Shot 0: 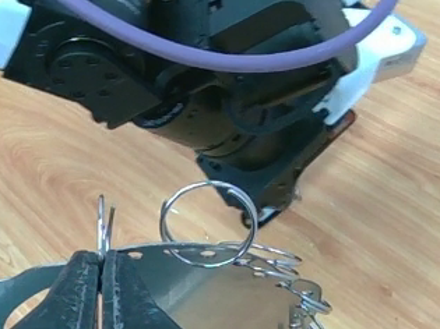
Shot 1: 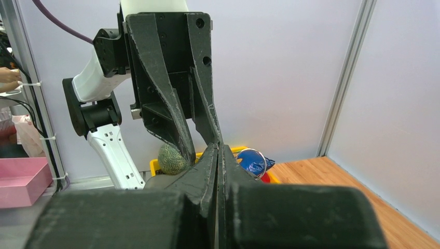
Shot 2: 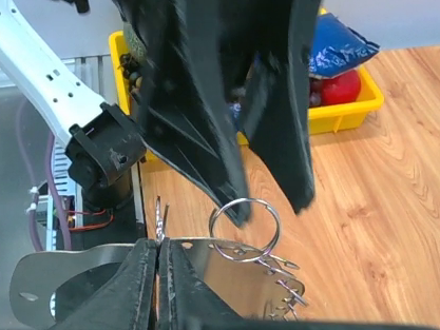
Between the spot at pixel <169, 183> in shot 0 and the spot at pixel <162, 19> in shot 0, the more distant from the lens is the spot at pixel <169, 183> in shot 0.
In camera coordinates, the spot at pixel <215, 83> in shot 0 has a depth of 31 cm.
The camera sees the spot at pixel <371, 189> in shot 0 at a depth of 52 cm.
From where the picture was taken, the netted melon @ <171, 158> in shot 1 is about 65 cm away.
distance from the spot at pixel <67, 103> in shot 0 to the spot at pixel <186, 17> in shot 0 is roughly 32 cm
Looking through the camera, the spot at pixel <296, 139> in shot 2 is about 24 cm away.
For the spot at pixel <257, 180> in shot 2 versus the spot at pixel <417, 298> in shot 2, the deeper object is the spot at pixel <257, 180> in shot 2.
